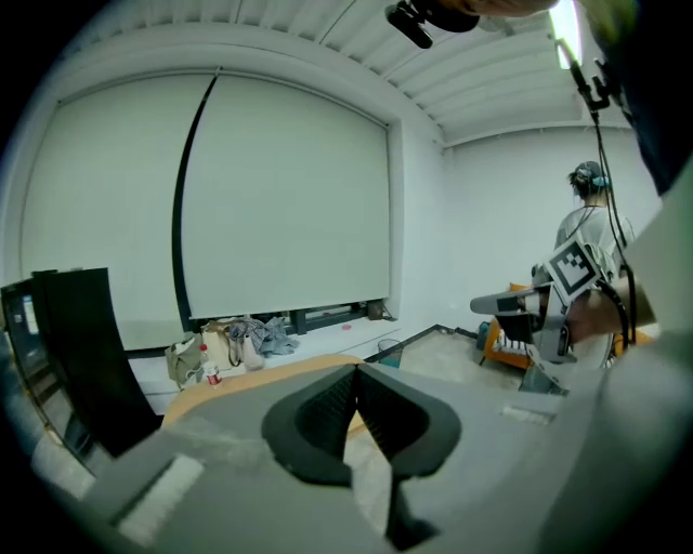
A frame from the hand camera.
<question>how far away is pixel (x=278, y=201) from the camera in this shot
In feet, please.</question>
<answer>3.3 ft.</answer>
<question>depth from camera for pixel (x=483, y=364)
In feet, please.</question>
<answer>4.1 ft.</answer>
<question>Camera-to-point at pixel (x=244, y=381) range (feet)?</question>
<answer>2.1 ft.</answer>
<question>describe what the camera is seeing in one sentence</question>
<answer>A fisheye view past a black gripper into a white room with big roller blinds, a dark monitor-like panel on the left, and a person facing away on the right near another handheld device with a square black-and-white marker.</answer>
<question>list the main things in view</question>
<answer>gripper jaws, blinds, bags, bottle, dark panel, marker tag, person</answer>
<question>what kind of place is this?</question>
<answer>indoor room with white walls</answer>
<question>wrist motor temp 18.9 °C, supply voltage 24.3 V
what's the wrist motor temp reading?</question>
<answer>The wrist motor temperature is 18.9 °C.</answer>
